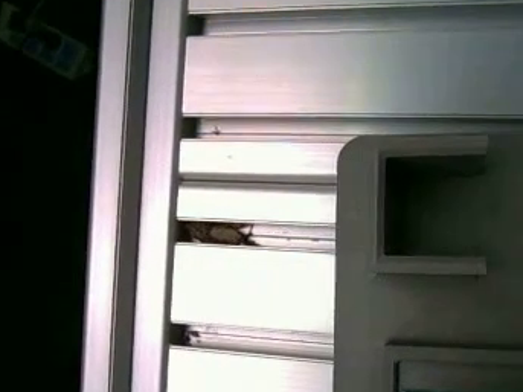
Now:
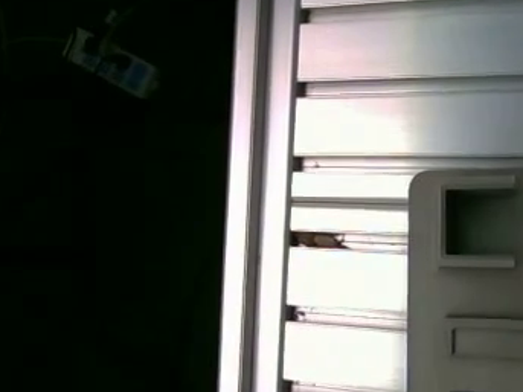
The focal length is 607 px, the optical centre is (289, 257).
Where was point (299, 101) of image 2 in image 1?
[191, 41]
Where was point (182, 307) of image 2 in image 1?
hidden
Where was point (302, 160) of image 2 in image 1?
[197, 124]
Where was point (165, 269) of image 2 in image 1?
hidden
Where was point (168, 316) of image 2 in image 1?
hidden
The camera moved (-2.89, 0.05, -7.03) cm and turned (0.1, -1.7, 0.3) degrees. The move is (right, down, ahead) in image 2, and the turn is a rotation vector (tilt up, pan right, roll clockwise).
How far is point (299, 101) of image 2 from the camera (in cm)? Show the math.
In image 1: (191, 41)
Lens distortion: small
Corrected for the turn = (191, 41) rotated by (-0.1, 1.7, -0.3) degrees = (208, 44)
Parallax in x = 208 - 299 = -91 px
Pixels from centre = 208 - 289 = -81 px
Depth = (focal length * move right - pixels from centre * move ahead) / parallax = (607 * (-2.89) - (-81) * (-7.03)) / (-91) = (-1754.23 - 569.43) / (-91) = -2323.66 / (-91) = 25.5 cm
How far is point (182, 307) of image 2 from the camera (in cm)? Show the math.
In image 1: hidden, so can't triangulate
Depth by eye ≈ 111.0 cm
